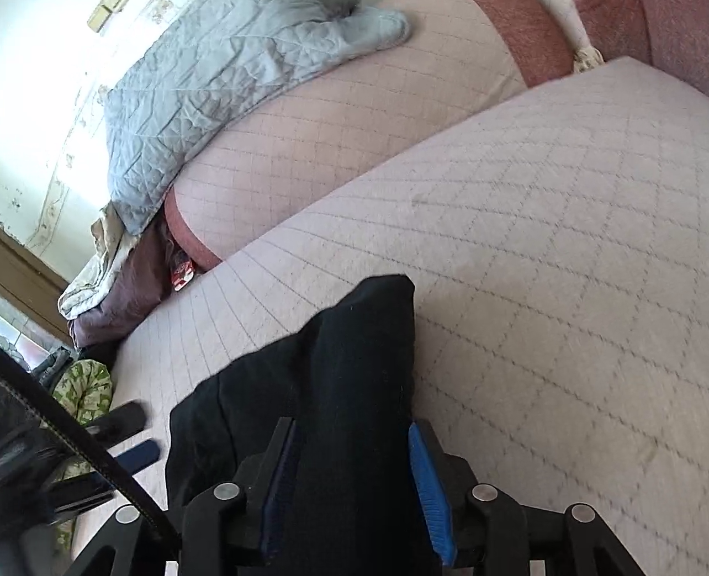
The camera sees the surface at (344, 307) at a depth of 18.9 cm.
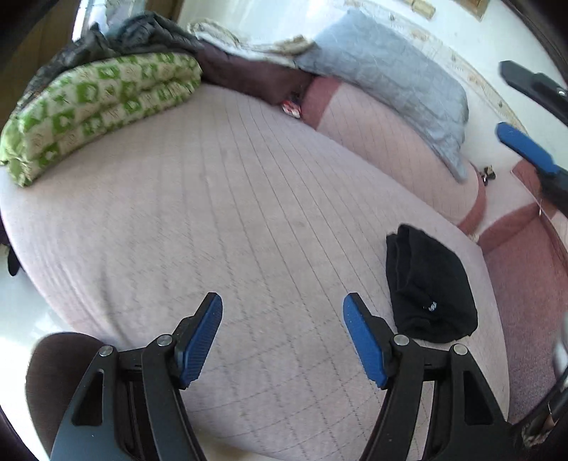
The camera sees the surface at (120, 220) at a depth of 18.9 cm.
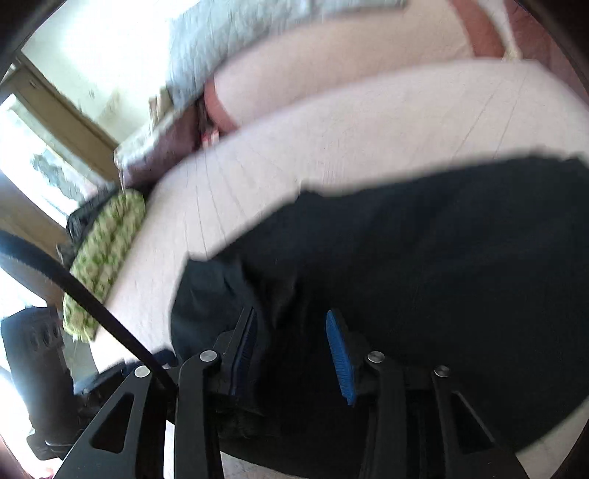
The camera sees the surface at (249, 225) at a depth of 21.2 cm.
